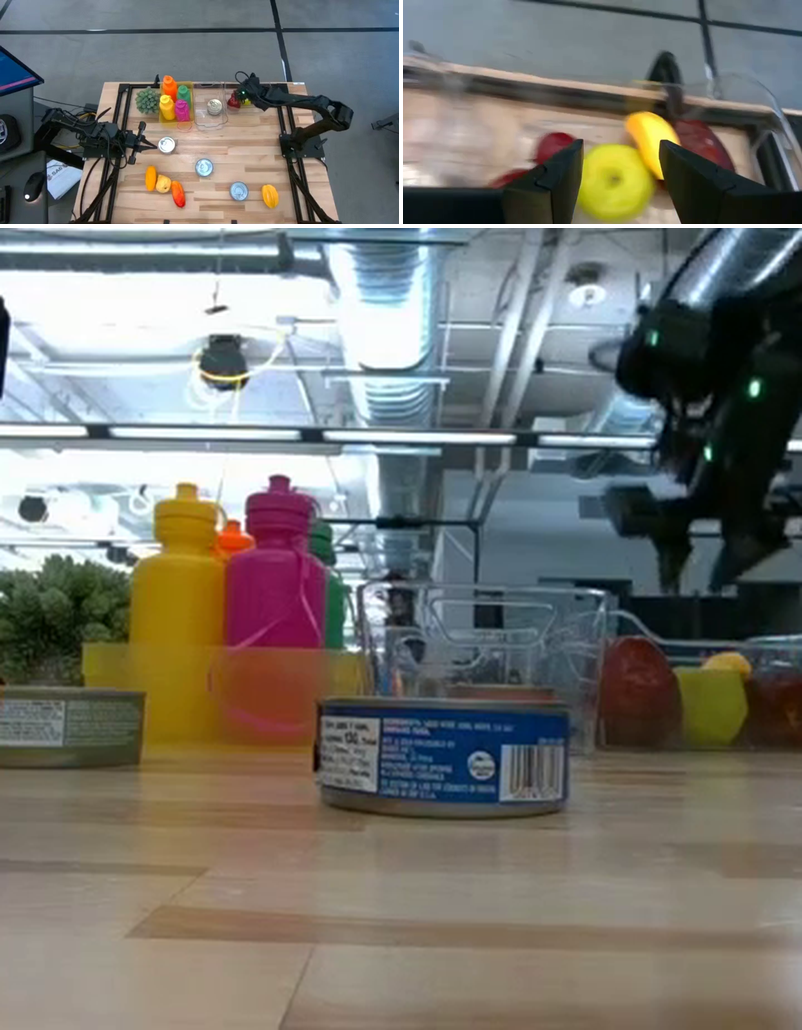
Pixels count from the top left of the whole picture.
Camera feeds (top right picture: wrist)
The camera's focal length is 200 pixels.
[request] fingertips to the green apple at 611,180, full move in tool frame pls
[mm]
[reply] 3 left, 52 down, 37 forward
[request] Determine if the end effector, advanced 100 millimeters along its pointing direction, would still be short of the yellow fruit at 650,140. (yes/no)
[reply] no
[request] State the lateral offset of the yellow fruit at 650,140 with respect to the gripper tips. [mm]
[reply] 30 right
